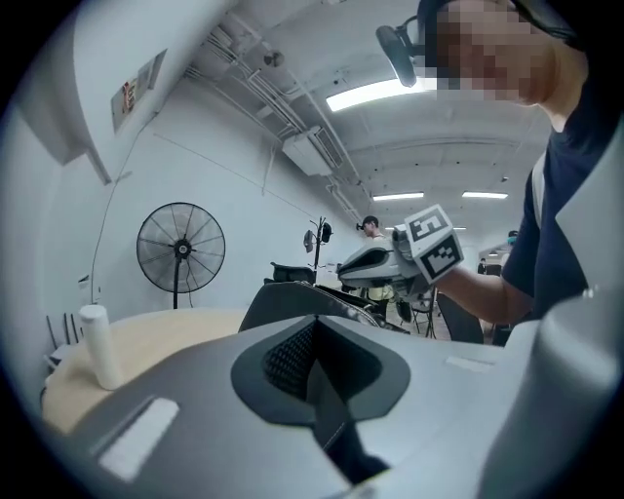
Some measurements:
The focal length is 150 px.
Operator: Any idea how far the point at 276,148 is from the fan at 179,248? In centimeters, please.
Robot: approx. 213.7 cm
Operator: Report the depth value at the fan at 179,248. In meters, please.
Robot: approx. 0.975 m
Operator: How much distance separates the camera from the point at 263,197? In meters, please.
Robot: approx. 2.111 m
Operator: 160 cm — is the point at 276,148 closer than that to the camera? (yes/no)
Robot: no
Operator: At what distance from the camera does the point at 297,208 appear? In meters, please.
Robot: approx. 2.784 m
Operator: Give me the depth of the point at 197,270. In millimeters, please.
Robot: approx. 1113 mm
